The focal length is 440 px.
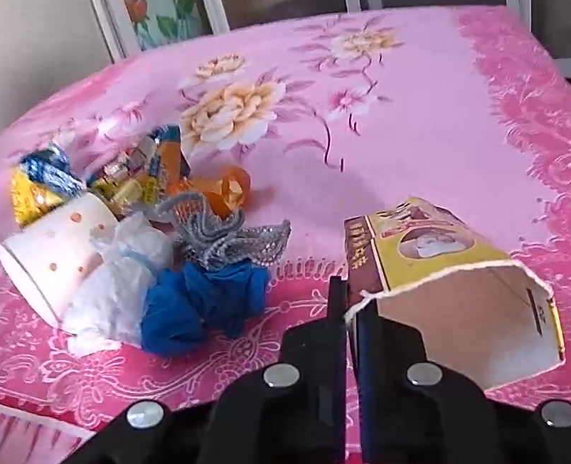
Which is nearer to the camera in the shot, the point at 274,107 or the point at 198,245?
the point at 198,245

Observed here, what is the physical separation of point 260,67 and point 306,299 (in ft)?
1.22

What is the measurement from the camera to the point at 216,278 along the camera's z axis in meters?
0.22

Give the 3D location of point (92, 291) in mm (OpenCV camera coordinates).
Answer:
(-107, 35, 226)

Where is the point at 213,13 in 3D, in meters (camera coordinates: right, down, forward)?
(-0.231, -0.635, 1.173)

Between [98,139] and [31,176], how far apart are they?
19.2cm

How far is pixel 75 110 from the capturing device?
1.987 feet

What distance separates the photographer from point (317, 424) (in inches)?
3.01

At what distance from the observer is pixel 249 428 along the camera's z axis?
0.231 ft

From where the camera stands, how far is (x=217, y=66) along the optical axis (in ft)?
1.86

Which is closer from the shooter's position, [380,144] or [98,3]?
[380,144]

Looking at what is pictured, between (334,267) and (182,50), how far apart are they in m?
0.55

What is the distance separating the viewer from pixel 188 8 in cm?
219.5

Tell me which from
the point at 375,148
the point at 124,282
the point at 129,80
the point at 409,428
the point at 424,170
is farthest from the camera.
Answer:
the point at 129,80

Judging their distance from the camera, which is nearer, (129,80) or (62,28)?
(129,80)

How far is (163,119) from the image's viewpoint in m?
0.49

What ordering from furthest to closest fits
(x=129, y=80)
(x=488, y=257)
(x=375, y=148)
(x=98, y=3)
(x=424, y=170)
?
1. (x=98, y=3)
2. (x=129, y=80)
3. (x=375, y=148)
4. (x=424, y=170)
5. (x=488, y=257)

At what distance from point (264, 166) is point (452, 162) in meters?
0.16

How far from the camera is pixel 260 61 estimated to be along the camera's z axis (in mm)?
547

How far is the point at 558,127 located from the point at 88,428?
408mm

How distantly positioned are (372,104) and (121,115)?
32.3 centimetres

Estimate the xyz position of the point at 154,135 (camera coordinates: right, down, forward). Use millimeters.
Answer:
(-111, -77, 348)

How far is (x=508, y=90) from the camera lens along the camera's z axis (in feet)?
1.21
